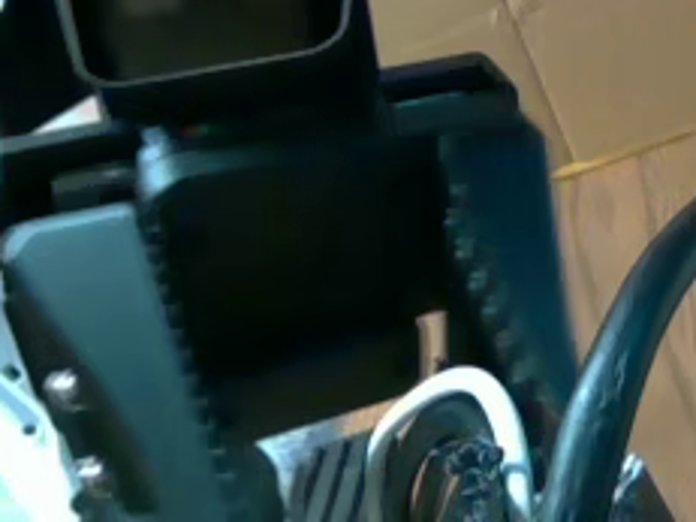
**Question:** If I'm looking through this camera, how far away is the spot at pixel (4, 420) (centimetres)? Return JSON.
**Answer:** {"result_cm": 44.9}

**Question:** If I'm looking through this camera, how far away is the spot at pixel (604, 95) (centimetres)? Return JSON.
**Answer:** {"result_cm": 91.1}

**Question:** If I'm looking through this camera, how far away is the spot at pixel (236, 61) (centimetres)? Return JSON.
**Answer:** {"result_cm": 16.1}

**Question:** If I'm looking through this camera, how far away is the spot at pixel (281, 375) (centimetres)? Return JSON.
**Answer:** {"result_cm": 19.8}

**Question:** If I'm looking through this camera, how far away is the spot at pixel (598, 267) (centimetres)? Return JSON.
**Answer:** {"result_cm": 77.5}

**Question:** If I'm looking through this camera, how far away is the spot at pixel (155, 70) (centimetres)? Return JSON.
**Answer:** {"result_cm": 15.8}

